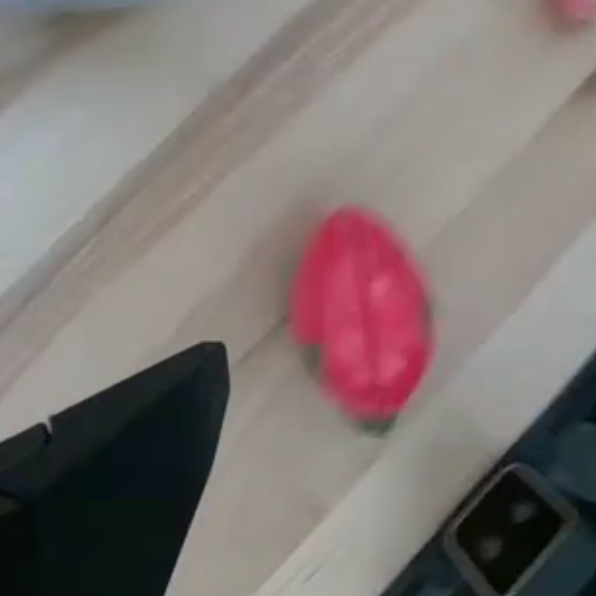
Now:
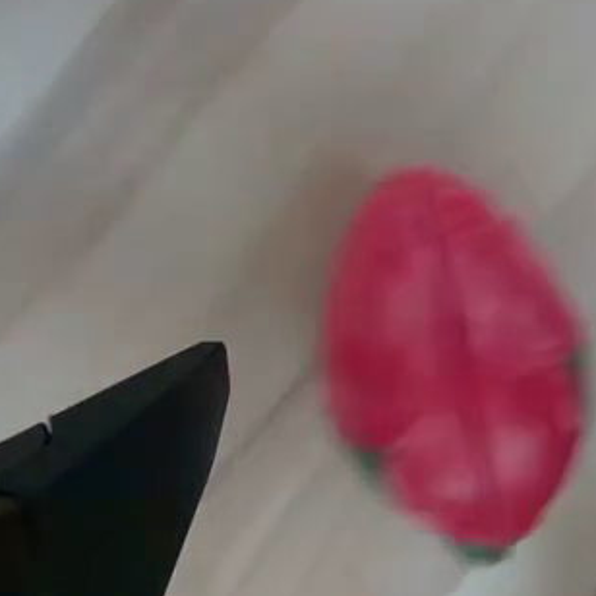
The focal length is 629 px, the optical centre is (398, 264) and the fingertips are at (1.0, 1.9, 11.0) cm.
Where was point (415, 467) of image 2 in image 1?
[339, 372]
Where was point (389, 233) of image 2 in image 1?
[335, 242]
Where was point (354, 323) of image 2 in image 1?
[311, 292]
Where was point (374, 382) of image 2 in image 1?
[322, 324]
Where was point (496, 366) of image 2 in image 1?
[384, 319]
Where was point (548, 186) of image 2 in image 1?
[427, 230]
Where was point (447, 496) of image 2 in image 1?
[355, 387]
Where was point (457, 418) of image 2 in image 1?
[363, 347]
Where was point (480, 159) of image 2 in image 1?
[390, 206]
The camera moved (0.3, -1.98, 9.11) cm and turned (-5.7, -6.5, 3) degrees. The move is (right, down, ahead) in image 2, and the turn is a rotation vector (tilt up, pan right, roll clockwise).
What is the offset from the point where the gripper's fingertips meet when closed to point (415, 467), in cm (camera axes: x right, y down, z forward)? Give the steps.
Match in image 1: (339, 372)
Lens distortion: small
With the camera's turn undone = (339, 372) rotated by (5.7, 6.5, -3) degrees = (415, 309)
Parallax in y = 309 - 467 = -158 px
Pixels from centre = 309 - 264 = 45 px
Depth = (focal length × move down - pixels from centre × move ahead) / parallax = (629 × (-1.98) - 45 × 9.11) / (-158) = (-1245.42 - 409.95) / (-158) = -1655.37 / (-158) = 10.5 cm
Right of the camera = (x - centre x) × depth / focal length = (415 - 398) × 10.5 / 629 = 0.3 cm
Down from the camera = (y - centre y) × depth / focal length = (467 - 264) × 10.5 / 629 = 3.4 cm
Offset = (right, down, depth) - fingertips = (0.3, 3.4, 10.5) - (1.0, 1.9, 11.0) = (-0.7, 1.5, -0.5) cm
Between the fingers? maybe
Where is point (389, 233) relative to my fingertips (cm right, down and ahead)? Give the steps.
Match in image 1: (335, 242)
Lens distortion: small
With the camera's turn undone = (335, 242) rotated by (5.7, 6.5, -3) degrees = (404, 181)
Parallax in y = 181 - 233 = -52 px
Pixels from centre = 181 - 264 = -83 px
Depth = (focal length × move down - pixels from centre × move ahead) / parallax = (629 × (-1.98) - (-83) × 9.11) / (-52) = (-1245.42 - (-756.13)) / (-52) = -489.29 / (-52) = 9.4 cm
Right of the camera = (x - centre x) × depth / focal length = (389 - 398) × 9.4 / 629 = -0.1 cm
Down from the camera = (y - centre y) × depth / focal length = (233 - 264) × 9.4 / 629 = -0.5 cm
Offset = (right, down, depth) - fingertips = (-0.1, -0.5, 9.4) - (1.0, 1.9, 11.0) = (-1.1, -2.4, -1.6) cm
Between the fingers? no
